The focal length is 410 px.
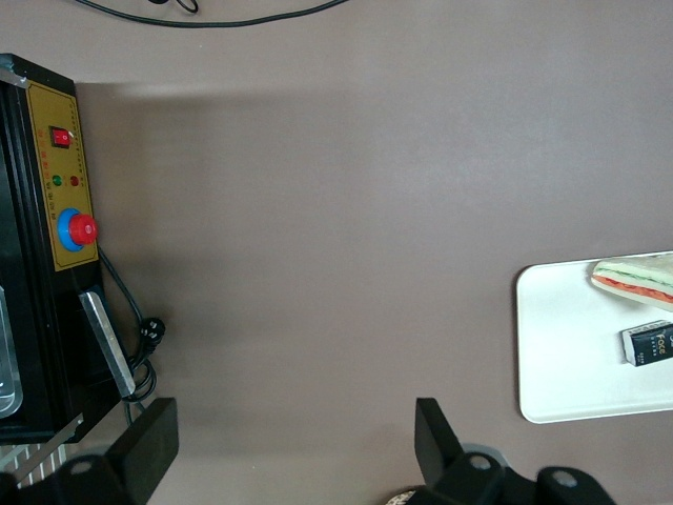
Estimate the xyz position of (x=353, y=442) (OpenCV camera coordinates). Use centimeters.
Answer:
(2.2, 28.5, 63.0)

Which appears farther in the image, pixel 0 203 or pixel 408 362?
pixel 408 362

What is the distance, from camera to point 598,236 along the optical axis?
1.931 ft

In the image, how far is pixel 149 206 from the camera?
0.560 m

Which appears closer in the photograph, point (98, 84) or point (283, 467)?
point (98, 84)

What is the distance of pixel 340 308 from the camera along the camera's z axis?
0.596 metres

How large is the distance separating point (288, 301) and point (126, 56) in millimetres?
391

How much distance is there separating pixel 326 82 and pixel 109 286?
0.413 metres

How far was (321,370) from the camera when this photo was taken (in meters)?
0.610

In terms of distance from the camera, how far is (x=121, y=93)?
53.8 centimetres

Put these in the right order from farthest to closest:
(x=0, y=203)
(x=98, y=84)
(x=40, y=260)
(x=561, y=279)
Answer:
(x=561, y=279) > (x=98, y=84) > (x=40, y=260) > (x=0, y=203)

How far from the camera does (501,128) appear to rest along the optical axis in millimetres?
563

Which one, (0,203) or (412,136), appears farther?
(412,136)

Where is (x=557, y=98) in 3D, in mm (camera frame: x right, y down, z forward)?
(302, -220, 560)

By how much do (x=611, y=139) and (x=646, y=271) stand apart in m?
0.191

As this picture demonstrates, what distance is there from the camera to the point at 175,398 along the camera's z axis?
636mm

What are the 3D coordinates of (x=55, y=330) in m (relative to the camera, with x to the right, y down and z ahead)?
(-0.315, 0.081, 0.449)

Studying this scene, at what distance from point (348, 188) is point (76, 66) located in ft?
1.280

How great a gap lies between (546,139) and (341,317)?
383mm

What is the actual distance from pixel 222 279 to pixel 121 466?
1.624ft

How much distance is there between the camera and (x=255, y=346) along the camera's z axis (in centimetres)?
60.0

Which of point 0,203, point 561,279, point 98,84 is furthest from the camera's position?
point 561,279

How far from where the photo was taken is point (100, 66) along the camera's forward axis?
1.744ft
